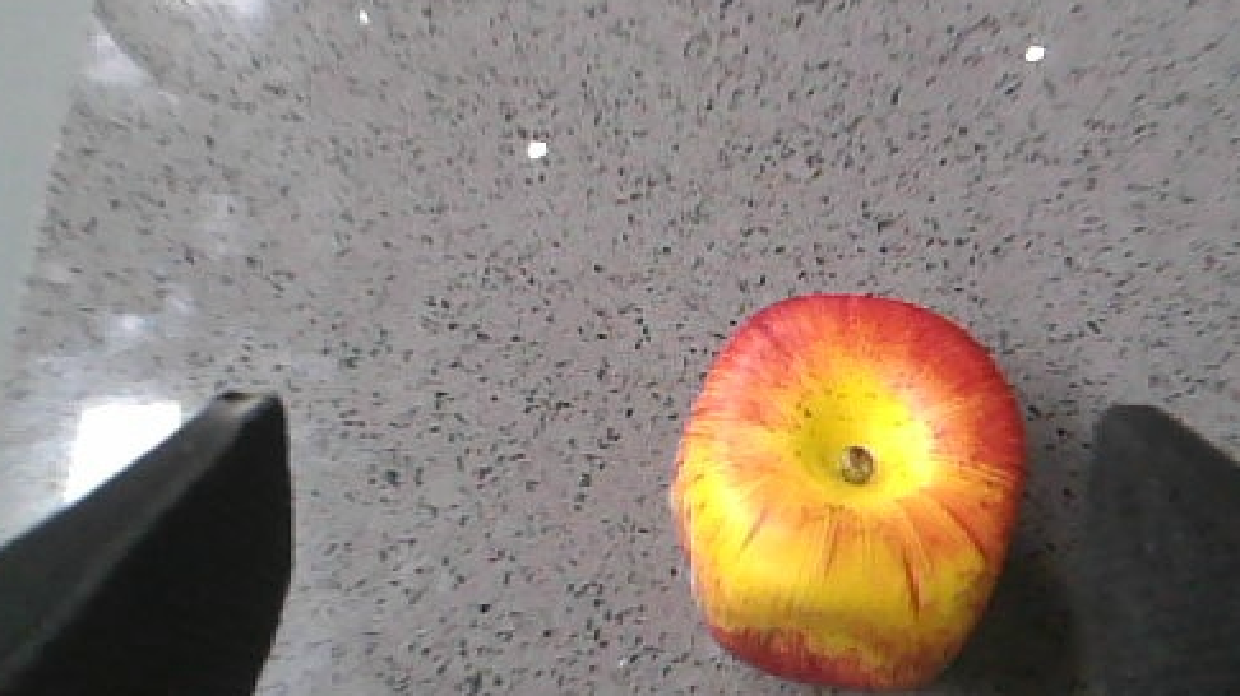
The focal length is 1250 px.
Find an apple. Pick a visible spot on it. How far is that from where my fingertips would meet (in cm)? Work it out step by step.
Where the fingertips would meet: pixel (696, 491), depth ~ 12.0 cm
Apple: pixel (848, 457), depth ~ 22.6 cm
Ahead = object depth - fingertip depth = 22.6 - 12.0 = 10.6 cm
Right of the fingertips ~ 2.7 cm
Down from the fingertips ~ 2.0 cm
Straight-line distance = sqrt(ahead**2 + right**2 + down**2) = sqrt(10.6**2 + 2.7**2 + 2.0**2) = 11.1 cm
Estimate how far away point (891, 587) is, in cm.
21.3
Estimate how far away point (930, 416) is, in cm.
22.8
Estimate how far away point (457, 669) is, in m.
0.27
